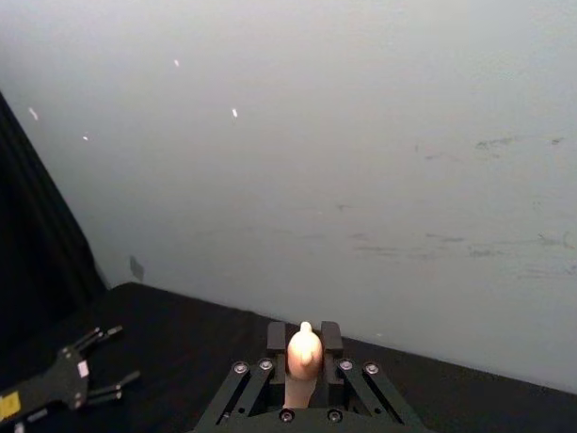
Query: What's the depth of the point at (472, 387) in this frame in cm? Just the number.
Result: 43.7
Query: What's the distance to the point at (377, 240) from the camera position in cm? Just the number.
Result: 46.6
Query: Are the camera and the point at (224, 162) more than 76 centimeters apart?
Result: No.
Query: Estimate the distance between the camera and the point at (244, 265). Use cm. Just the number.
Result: 64.9
